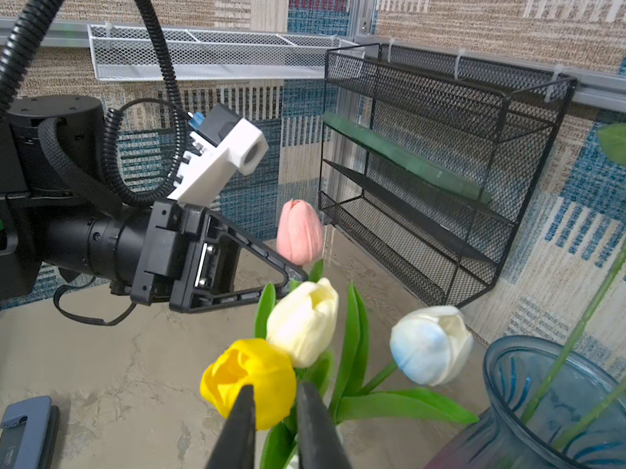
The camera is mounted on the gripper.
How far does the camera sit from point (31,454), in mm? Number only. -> 340
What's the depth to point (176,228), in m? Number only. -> 0.217
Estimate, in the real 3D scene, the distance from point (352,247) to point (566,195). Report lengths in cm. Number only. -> 40.1
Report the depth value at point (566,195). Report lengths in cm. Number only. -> 48.1
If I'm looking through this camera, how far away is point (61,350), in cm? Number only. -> 47.3
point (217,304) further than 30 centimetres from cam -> no
